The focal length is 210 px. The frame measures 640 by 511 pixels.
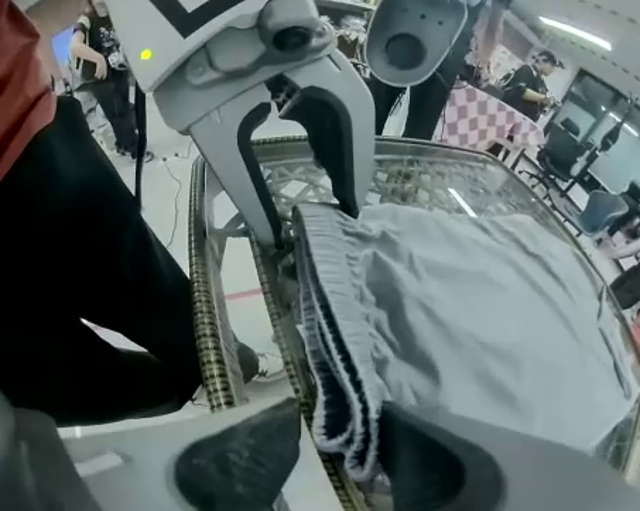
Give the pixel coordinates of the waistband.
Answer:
[339,359]

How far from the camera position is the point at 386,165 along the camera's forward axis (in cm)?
30.8

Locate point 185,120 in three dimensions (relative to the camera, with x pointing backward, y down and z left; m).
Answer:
(-0.099, -0.073, 0.071)

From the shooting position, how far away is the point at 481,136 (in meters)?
1.029

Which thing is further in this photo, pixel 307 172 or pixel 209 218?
pixel 307 172

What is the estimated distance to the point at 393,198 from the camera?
0.269m

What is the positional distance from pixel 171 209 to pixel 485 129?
189.6 cm

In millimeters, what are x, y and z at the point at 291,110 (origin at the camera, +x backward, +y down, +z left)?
(-144, -105, 22)

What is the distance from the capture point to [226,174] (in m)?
0.116

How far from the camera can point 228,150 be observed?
4.32 inches

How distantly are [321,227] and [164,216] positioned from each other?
135.1 cm

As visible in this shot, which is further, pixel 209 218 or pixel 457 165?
pixel 457 165

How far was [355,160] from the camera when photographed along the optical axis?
134 mm

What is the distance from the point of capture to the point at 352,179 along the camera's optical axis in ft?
0.460

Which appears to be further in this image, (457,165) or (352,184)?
(457,165)

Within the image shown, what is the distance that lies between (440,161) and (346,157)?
31.1 cm

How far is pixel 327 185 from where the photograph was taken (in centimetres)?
25.1
